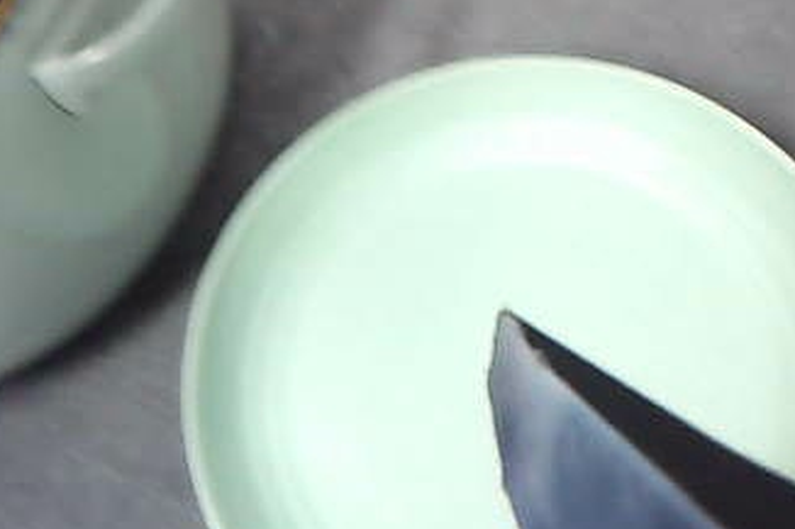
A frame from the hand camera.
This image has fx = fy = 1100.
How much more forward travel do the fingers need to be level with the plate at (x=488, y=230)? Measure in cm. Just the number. 21.1
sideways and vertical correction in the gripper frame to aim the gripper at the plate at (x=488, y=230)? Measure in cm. right 8.3, then down 9.1
